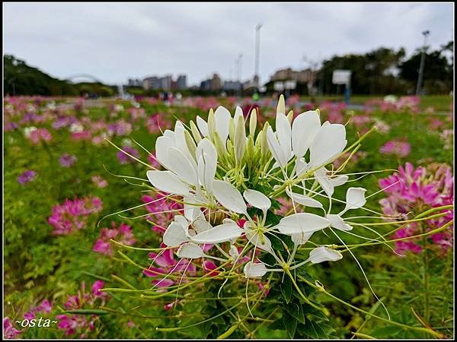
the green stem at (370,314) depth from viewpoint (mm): 293
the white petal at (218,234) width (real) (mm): 11
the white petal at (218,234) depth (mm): 296
